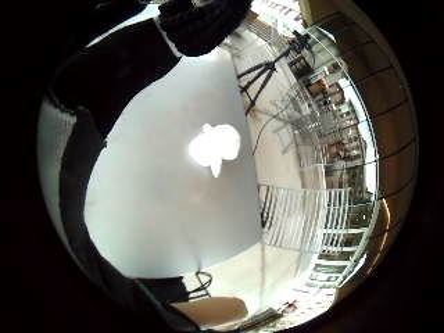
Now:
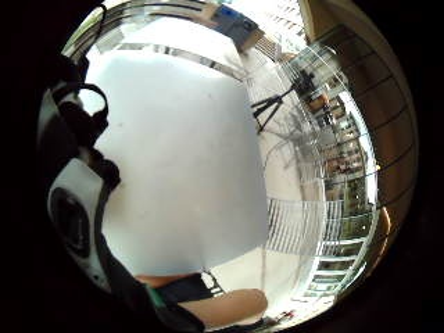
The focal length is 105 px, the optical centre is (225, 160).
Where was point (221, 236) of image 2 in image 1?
[189, 239]
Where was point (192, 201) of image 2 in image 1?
[142, 190]
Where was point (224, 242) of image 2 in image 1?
[195, 246]
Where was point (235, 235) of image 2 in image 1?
[211, 237]
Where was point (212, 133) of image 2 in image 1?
[177, 98]
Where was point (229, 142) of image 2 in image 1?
[201, 108]
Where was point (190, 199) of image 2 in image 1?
[140, 186]
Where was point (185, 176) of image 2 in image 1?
[132, 155]
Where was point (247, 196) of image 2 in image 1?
[229, 183]
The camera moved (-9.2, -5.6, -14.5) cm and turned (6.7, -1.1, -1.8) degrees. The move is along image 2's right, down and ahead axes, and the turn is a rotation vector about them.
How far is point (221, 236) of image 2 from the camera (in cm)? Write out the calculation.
Same point in image 1: (189, 239)
Lens distortion: too large to triangulate
Depth ≈ 37.4 cm
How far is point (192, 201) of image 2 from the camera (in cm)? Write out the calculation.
Same point in image 1: (142, 190)
Lens distortion: too large to triangulate
Depth ≈ 35.7 cm
